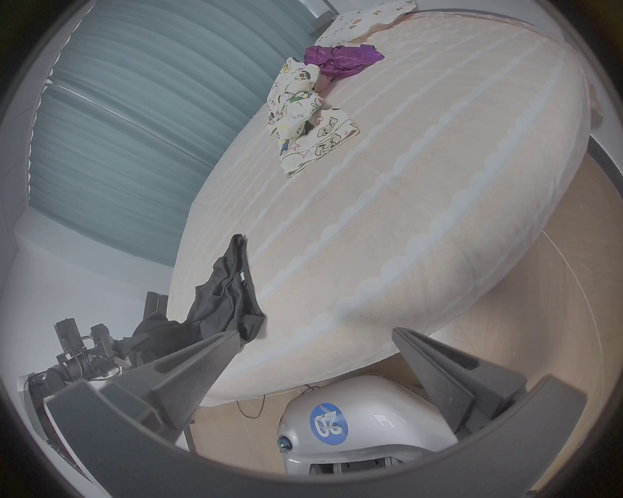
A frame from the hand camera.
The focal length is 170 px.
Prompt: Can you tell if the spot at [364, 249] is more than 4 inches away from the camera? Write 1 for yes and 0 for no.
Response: 1

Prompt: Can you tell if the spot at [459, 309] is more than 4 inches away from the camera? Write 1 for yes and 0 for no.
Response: 1

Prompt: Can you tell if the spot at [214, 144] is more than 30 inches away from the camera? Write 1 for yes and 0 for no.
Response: 1

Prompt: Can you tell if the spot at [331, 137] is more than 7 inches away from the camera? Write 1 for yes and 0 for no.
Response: 1

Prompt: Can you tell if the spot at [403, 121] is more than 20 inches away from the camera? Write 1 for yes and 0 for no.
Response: 0

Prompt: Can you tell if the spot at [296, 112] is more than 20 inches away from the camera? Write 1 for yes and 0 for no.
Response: 0

